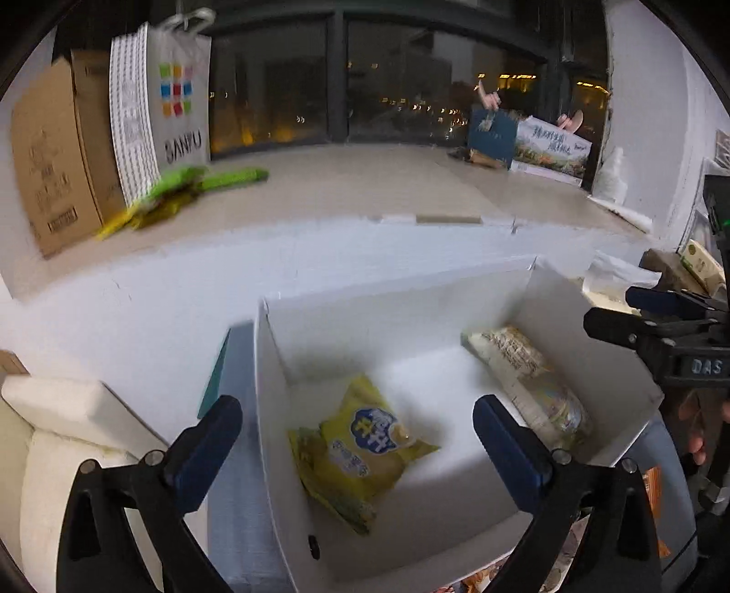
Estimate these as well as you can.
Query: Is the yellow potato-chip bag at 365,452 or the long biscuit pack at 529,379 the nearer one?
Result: the yellow potato-chip bag
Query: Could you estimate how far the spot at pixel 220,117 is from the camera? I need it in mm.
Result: roughly 569 millimetres
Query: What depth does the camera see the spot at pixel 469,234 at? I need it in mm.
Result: roughly 312 millimetres
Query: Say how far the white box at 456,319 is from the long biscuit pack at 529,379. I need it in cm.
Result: roughly 9.7 centimetres
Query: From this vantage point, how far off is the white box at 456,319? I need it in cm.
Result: roughly 27.4 centimetres
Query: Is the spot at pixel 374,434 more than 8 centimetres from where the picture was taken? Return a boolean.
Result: true
